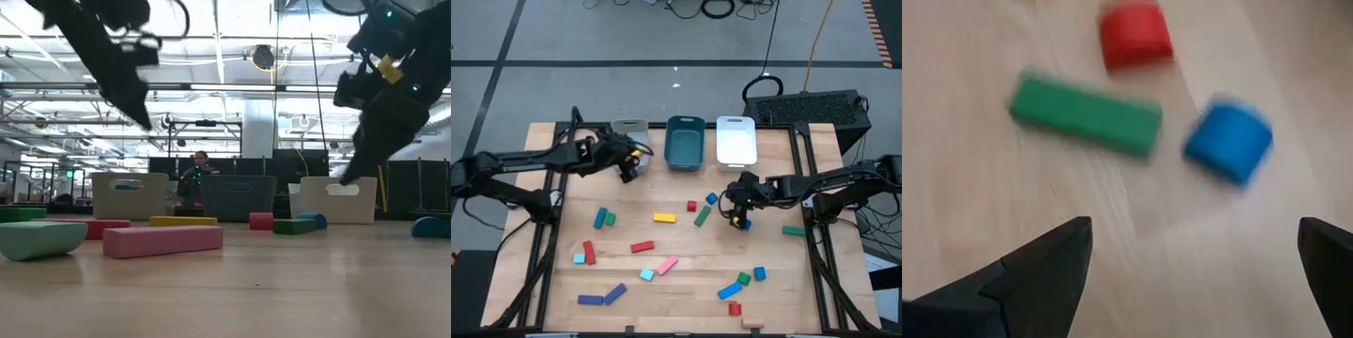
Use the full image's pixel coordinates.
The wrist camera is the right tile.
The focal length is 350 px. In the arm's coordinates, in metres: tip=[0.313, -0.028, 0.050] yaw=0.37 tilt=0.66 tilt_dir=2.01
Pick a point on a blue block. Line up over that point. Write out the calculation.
Blue block: pixel (1228, 141)
Where the gripper would land: (1190, 243)
Gap right in the image ≈ 0.018 m
Gap up in the image ≈ 0.043 m
Image right, in the arm's axes = (cos(yaw), sin(yaw)) = (cos(0.37), sin(0.37)) = (0.932, 0.362)
Image up, in the arm's axes = (-sin(yaw), cos(yaw)) = (-0.362, 0.932)
Move = gap right × image right + gap up × image up = 0.018 × (0.932, 0.362) + 0.043 × (-0.362, 0.932) = (0.001, 0.047) m
Goal = tip + move = (0.313, -0.028) + (0.001, 0.047) = (0.314, 0.019) m
Length of the move = √(0.001² + 0.047²) = 0.047 m
Already lined up (within 0.02 m)? 0.047 ≥ 0.02, so no
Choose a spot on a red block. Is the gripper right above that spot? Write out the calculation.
Red block: pixel (1135, 34)
Where the gripper would land: (1190, 243)
Gap right in the image ≈ -0.026 m
Gap up in the image ≈ 0.100 m
Image right, in the arm's axes = (cos(yaw), sin(yaw)) = (cos(0.37), sin(0.37)) = (0.932, 0.362)
Image up, in the arm's axes = (-sin(yaw), cos(yaw)) = (-0.362, 0.932)
Move = gap right × image right + gap up × image up = -0.026 × (0.932, 0.362) + 0.100 × (-0.362, 0.932) = (-0.060, 0.084) m
Goal = tip + move = (0.313, -0.028) + (-0.060, 0.084) = (0.253, 0.056) m
Length of the move = √((-0.060)² + 0.084²) = 0.103 m
Lined up (within 0.02 m)? 0.103 ≥ 0.02, so no
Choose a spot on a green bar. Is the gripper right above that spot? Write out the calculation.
Green bar: pixel (1086, 114)
Where the gripper would land: (1190, 243)
Gap right in the image ≈ -0.050 m
Gap up in the image ≈ 0.059 m
Image right, in the arm's axes = (cos(yaw), sin(yaw)) = (cos(0.37), sin(0.37)) = (0.932, 0.362)
Image up, in the arm's axes = (-sin(yaw), cos(yaw)) = (-0.362, 0.932)
Move = gap right × image right + gap up × image up = -0.050 × (0.932, 0.362) + 0.059 × (-0.362, 0.932) = (-0.068, 0.037) m
Goal = tip + move = (0.313, -0.028) + (-0.068, 0.037) = (0.245, 0.009) m
Length of the move = √((-0.068)² + 0.037²) = 0.077 m
Lined up (within 0.02 m)? 0.077 ≥ 0.02, so no
